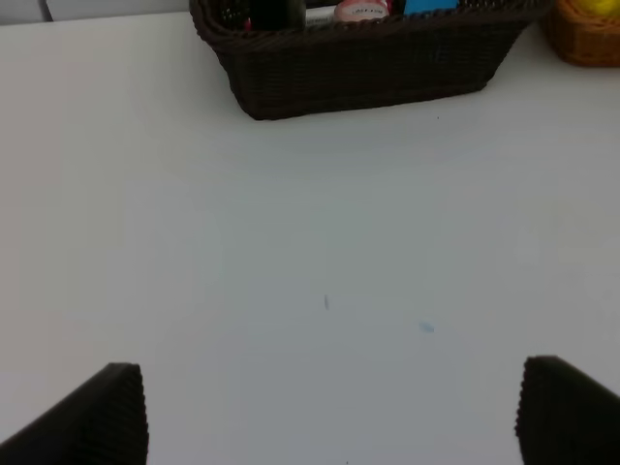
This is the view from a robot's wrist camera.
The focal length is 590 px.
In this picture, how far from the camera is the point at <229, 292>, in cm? 41.0
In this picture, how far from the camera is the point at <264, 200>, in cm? 46.3
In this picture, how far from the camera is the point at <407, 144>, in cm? 50.6
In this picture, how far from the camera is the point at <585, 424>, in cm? 9.6
